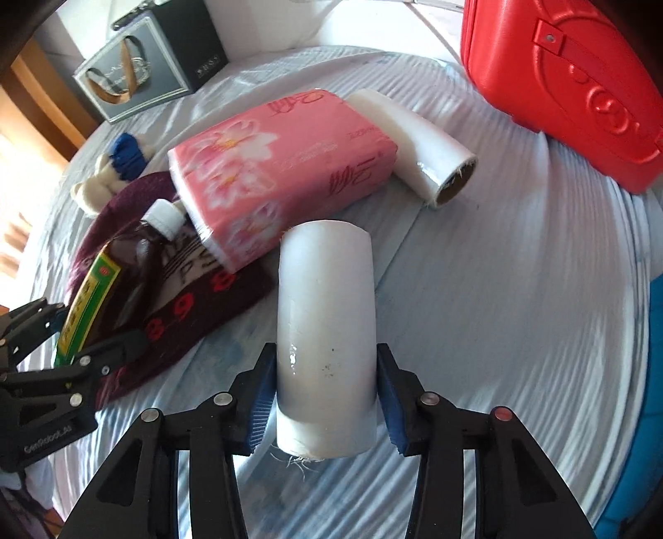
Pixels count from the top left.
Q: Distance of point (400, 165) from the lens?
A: 14.4 centimeters
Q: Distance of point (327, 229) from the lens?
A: 10.8 centimeters
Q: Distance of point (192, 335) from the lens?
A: 14.3 centimeters
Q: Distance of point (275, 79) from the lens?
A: 24.9 centimeters
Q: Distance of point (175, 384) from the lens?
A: 14.4 centimeters
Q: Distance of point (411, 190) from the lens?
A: 16.4 centimeters
